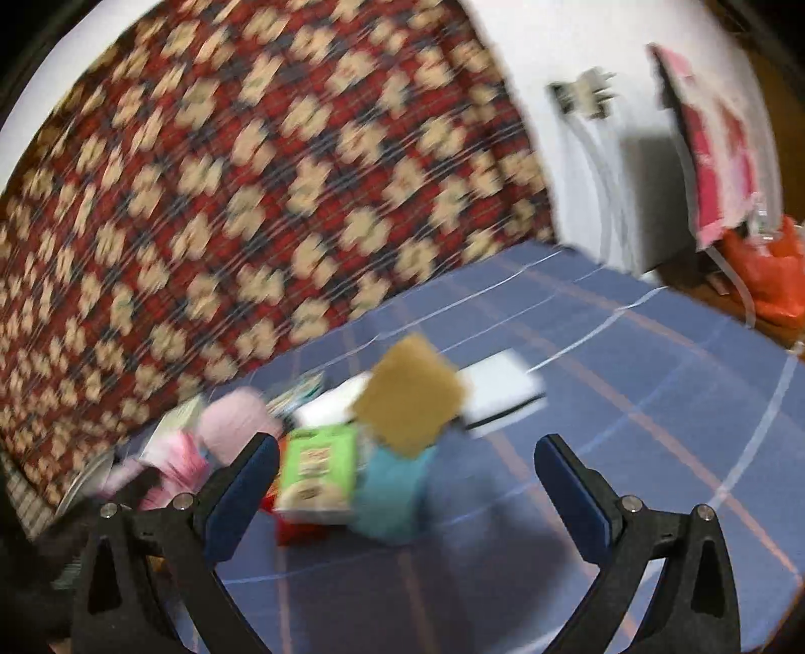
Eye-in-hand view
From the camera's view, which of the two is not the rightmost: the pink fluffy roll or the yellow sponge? The pink fluffy roll
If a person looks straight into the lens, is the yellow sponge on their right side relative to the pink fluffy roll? No
